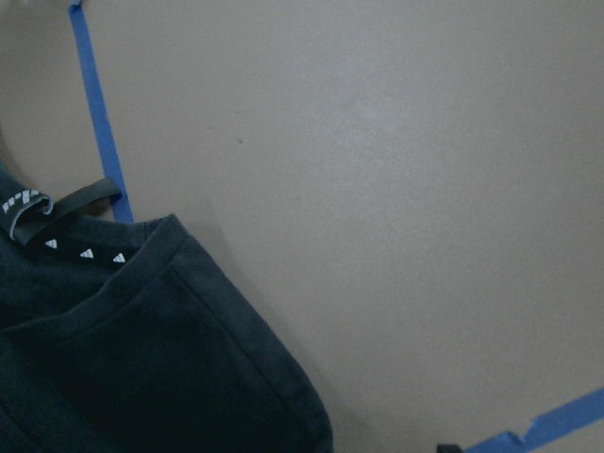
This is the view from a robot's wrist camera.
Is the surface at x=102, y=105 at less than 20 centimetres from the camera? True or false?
False.

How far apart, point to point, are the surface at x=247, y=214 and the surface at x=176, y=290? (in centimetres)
4.9

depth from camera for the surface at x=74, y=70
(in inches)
10.5

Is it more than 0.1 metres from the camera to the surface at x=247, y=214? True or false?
True.

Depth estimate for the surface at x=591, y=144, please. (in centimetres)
21.2

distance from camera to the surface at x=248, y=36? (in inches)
10.2

